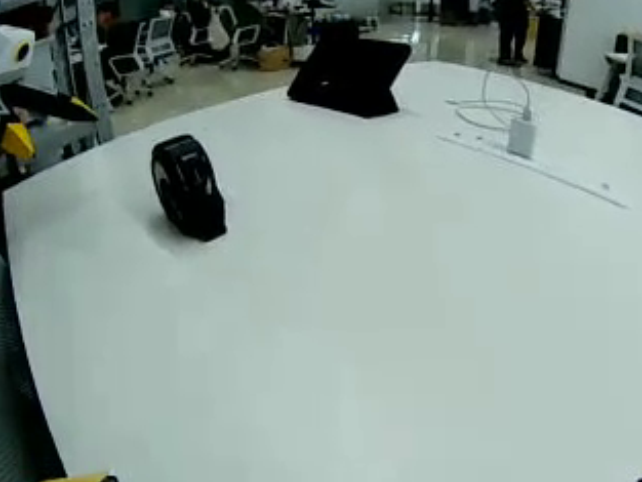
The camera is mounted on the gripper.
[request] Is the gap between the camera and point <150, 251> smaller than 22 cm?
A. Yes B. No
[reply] B.
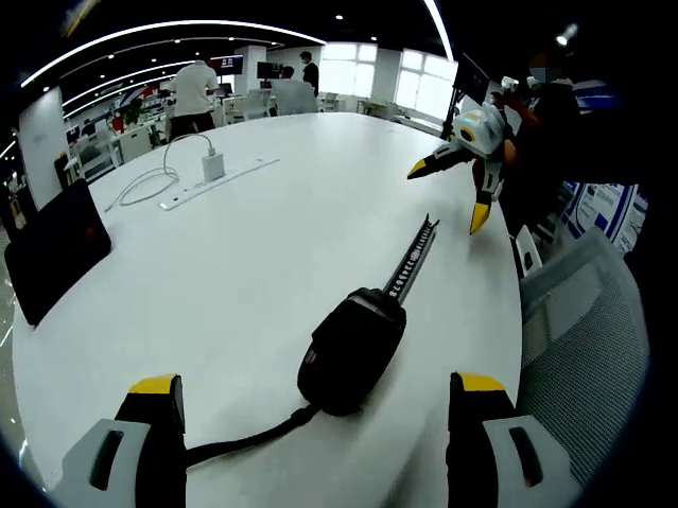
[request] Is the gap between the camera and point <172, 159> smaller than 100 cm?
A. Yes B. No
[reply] A.
